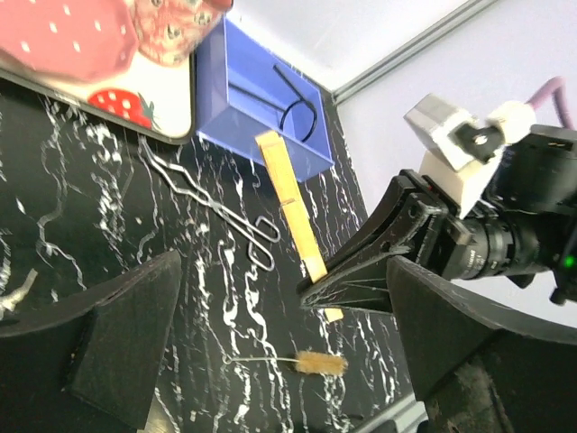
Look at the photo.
In the pointing direction, the distance still to close between the jaws and the slim wooden stick located at (x=271, y=143) is 0.080 m.
Counting only the direction the gripper points, the strawberry-print tray located at (x=147, y=98) is ahead of the jaw tips by 0.307 m.
Distance from the claw tips to the brush located at (x=309, y=363) is estimated at 0.354 m.
The side of the gripper that the strawberry-print tray located at (x=147, y=98) is on is the left.
